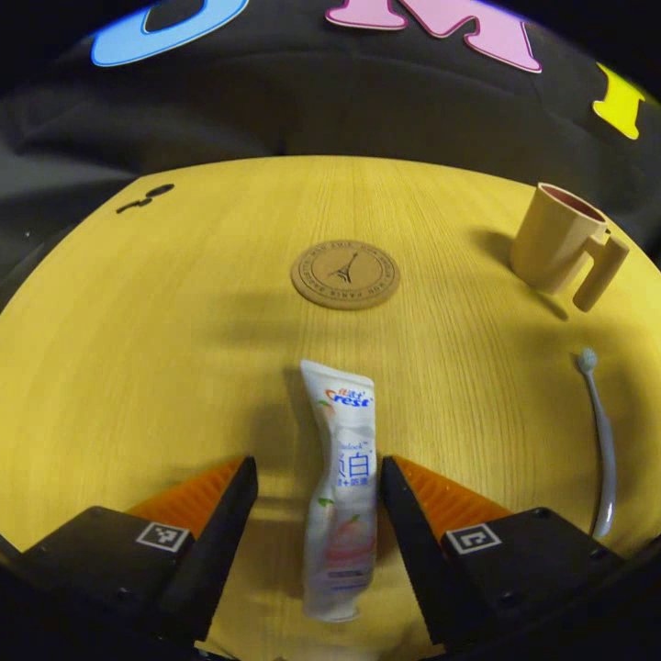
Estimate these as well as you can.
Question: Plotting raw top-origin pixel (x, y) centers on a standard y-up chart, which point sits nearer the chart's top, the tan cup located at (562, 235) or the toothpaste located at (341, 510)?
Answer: the toothpaste

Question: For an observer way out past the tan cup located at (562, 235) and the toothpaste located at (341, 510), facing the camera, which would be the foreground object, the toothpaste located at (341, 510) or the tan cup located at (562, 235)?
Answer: the tan cup

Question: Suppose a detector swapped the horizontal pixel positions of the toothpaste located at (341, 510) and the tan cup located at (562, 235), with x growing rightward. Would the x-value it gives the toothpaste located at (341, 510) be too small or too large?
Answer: too large

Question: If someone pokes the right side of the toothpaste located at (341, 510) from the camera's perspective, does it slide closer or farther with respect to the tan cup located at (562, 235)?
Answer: farther

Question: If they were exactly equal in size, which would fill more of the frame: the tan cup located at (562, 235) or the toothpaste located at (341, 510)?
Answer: the toothpaste

